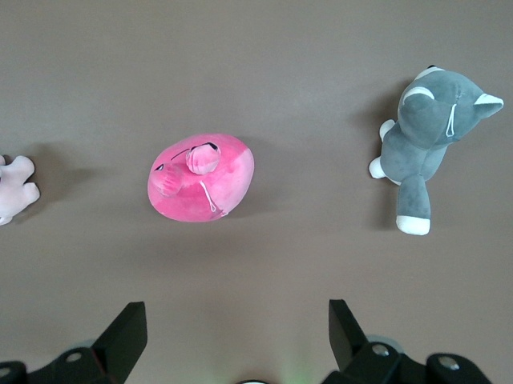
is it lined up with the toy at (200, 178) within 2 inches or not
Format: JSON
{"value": false}
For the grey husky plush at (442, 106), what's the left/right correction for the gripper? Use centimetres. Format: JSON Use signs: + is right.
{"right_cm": 27.6}
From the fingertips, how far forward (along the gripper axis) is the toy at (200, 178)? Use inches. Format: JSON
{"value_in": 12.2}
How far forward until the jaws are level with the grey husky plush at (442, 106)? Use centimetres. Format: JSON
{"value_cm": 29.0}
